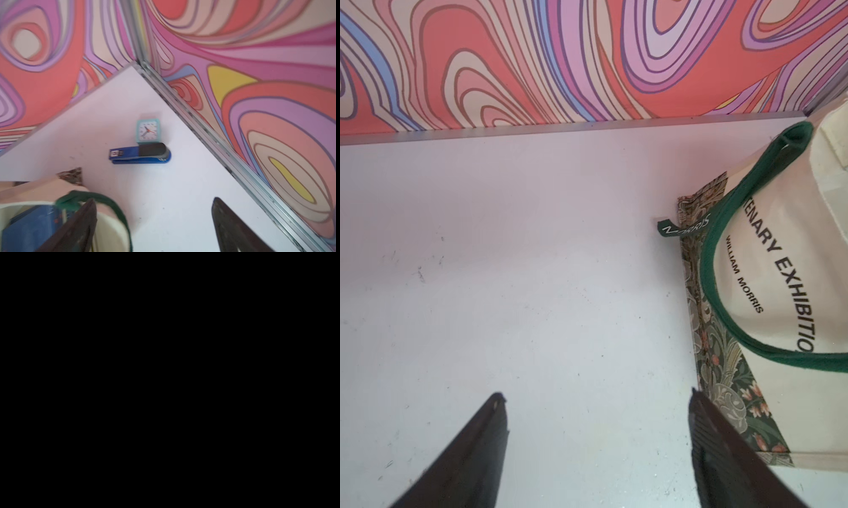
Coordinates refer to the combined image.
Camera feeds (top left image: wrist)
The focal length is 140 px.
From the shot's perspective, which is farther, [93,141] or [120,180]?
[93,141]

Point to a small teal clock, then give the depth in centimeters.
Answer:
[148,131], 37.0 centimeters

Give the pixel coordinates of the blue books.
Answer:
[33, 226]

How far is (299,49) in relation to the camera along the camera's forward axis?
0.512 ft

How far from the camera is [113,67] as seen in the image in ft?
1.636

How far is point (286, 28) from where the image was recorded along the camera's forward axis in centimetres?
15.4

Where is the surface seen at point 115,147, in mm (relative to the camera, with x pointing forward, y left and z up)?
(382, 148, -55)

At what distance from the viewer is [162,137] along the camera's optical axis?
389mm

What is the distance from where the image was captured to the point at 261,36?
17.5cm

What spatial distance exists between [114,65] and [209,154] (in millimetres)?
423

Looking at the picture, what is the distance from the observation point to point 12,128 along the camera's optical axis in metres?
0.401

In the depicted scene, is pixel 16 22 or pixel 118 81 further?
pixel 118 81

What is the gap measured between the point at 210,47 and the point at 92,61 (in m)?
0.376

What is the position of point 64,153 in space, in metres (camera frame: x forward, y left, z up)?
(0.381, 0.297, -0.074)

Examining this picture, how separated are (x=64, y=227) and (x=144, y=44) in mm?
460

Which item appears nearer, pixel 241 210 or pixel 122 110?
pixel 241 210

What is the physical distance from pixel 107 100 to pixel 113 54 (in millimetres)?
153

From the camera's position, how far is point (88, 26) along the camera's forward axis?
36.8 cm

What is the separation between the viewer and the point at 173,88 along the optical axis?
0.446 metres

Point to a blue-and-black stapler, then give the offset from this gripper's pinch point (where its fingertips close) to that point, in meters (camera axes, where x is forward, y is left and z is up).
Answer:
(139, 155), offset (0.221, 0.058, -0.011)
